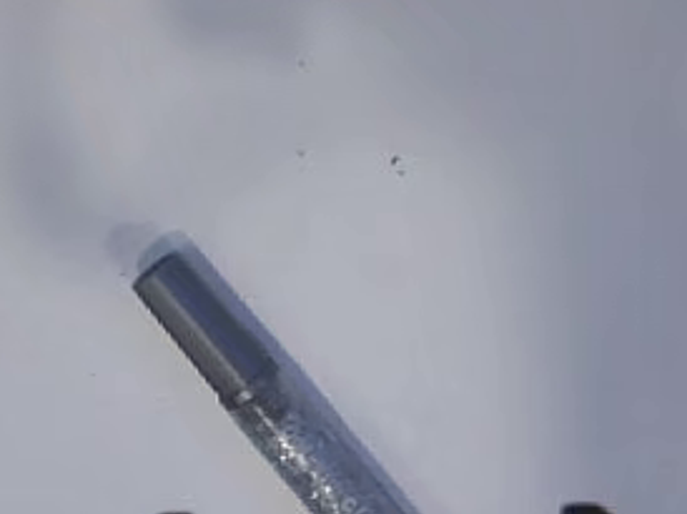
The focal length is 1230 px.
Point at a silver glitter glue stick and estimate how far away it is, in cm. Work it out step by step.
Location: (267, 397)
Edges: (308, 511), (370, 459)
Apparent span = √((370 - 308)² + (511 - 459)²) = 81 px
Real span ≈ 1.7 cm
Distance = focal length × real span / apparent span = 1230 × 1.7 / 81 = 25.8 cm
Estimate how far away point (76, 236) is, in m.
0.250
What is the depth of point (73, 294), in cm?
25.3
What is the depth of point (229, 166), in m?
0.247
